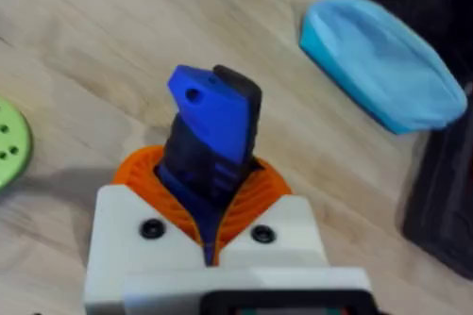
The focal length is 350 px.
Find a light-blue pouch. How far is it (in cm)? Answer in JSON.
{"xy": [380, 60], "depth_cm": 40.5}
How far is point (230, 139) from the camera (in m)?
0.163
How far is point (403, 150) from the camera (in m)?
0.490
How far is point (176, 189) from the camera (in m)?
0.171
